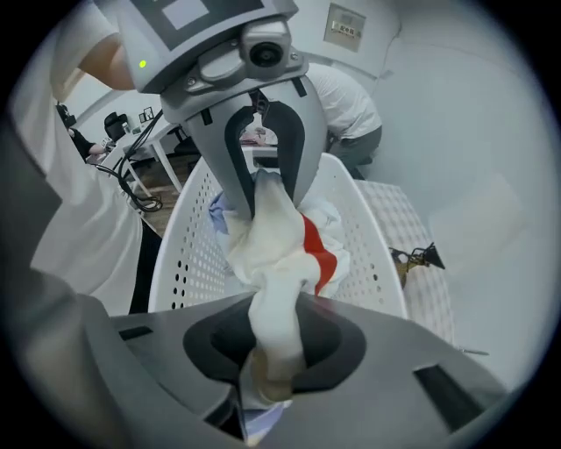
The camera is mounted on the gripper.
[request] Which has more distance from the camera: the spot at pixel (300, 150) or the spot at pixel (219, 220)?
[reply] the spot at pixel (219, 220)
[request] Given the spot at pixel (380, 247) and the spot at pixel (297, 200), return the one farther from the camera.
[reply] the spot at pixel (380, 247)
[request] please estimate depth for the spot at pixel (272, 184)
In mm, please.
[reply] 109 millimeters
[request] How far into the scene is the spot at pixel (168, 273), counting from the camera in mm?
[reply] 117 millimeters
